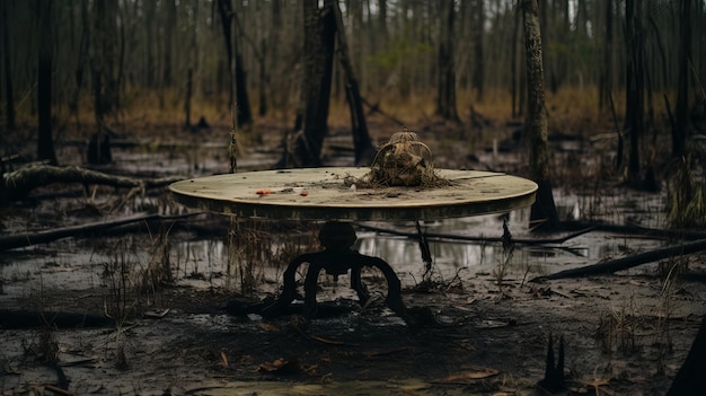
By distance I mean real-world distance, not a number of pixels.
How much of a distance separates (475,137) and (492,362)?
1714cm

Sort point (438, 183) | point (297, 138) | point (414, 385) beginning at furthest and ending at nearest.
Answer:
1. point (297, 138)
2. point (438, 183)
3. point (414, 385)

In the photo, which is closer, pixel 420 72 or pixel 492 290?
pixel 492 290

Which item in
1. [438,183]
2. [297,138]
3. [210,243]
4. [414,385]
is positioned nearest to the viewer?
[414,385]

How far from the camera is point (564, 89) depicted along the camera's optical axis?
3275 cm

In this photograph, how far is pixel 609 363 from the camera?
5027mm

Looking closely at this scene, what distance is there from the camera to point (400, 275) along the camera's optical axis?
7891 mm

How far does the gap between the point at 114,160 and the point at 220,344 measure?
459 inches

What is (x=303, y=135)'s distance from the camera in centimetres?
1312

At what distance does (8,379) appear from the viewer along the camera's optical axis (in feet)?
16.2

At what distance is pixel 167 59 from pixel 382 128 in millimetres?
9376

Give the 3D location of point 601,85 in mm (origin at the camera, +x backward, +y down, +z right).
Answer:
(-17234, -2106, 4644)

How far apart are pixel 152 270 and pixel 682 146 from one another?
749cm

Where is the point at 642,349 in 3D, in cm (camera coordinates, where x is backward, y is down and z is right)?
(-541, 89, 170)

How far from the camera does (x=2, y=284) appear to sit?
7.29 meters

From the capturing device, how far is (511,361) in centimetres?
527

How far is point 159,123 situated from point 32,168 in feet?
51.0

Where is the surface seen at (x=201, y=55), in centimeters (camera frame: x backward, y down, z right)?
(-3388, -522, -557)

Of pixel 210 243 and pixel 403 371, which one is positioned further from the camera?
pixel 210 243

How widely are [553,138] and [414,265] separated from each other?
44.1 ft

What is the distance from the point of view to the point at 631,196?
39.9ft

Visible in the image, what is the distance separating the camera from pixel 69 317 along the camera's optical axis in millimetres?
6012
